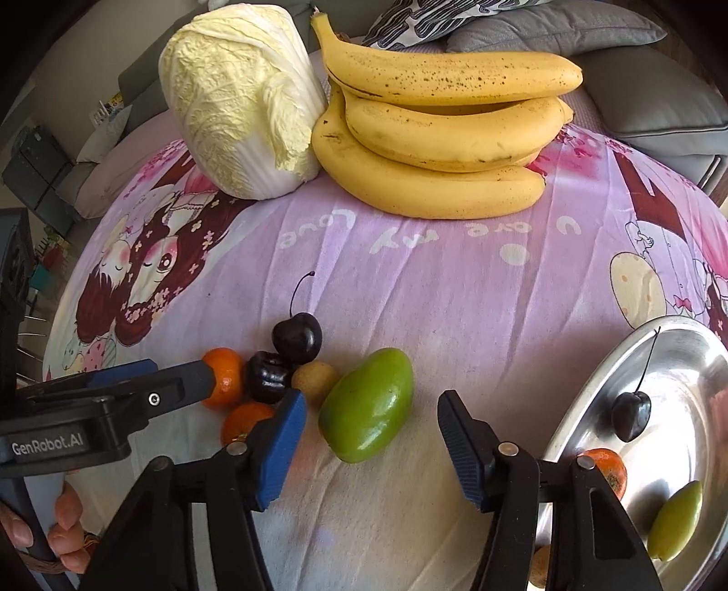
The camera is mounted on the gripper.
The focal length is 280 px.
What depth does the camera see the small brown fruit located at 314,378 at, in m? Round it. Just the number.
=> 0.13
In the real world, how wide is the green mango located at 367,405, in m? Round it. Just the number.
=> 0.04
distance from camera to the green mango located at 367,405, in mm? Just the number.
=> 114
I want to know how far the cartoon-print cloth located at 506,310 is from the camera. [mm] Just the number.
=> 141
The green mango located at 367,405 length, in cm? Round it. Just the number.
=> 5
